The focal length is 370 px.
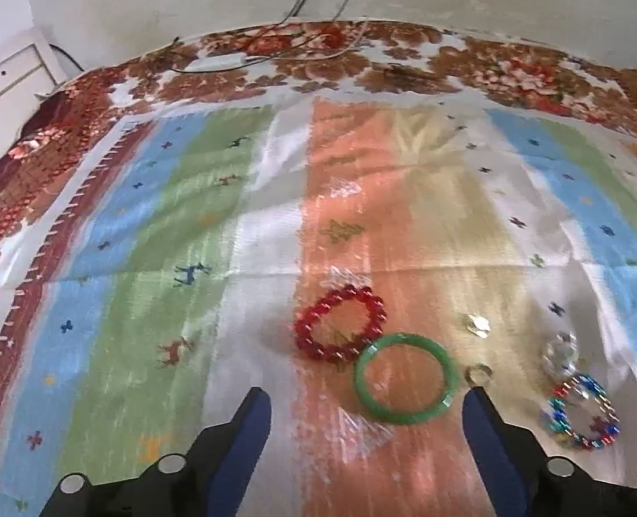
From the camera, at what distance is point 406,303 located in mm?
296

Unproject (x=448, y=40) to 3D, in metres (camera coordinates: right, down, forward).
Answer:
(0.302, -0.560, 0.762)

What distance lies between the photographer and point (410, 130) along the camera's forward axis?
1.695 ft

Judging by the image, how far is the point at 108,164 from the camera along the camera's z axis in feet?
1.697

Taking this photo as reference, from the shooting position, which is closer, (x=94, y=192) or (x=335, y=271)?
(x=335, y=271)

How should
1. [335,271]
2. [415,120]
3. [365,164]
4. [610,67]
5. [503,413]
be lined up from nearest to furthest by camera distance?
[503,413], [335,271], [365,164], [415,120], [610,67]

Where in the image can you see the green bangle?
(406, 377)

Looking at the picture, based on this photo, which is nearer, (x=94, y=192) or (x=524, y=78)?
(x=94, y=192)

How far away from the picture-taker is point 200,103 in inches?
25.40

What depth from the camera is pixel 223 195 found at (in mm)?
419

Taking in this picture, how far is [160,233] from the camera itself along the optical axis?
0.376 m

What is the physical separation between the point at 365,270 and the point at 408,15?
84.3cm

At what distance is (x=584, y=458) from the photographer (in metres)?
0.182

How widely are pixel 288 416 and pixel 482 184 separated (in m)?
0.350

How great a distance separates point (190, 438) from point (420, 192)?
342mm

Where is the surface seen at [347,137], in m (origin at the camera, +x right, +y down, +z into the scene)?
(0.037, -0.171, 0.498)

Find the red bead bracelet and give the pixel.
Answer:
[340, 322]

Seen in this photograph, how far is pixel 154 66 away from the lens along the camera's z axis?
2.578 ft

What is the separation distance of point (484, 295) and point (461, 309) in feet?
0.095
